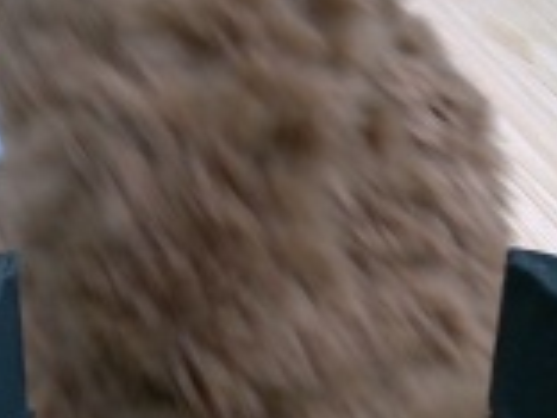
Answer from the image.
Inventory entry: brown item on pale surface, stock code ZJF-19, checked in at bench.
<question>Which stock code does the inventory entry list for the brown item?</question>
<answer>Stock code ZJF-19</answer>
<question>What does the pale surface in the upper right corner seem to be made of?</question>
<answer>It seems to be made of light-coloured wood.</answer>
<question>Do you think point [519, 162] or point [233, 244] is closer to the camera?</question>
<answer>Point [233, 244].</answer>
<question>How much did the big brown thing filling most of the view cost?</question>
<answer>The photo can't show what it cost, so I can't tell.</answer>
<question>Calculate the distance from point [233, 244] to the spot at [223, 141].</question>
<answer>1.8 cm.</answer>
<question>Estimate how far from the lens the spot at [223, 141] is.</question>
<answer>13.6 cm.</answer>
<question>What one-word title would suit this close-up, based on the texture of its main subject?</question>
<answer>Furry</answer>
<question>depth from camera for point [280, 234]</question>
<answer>13.7 cm.</answer>
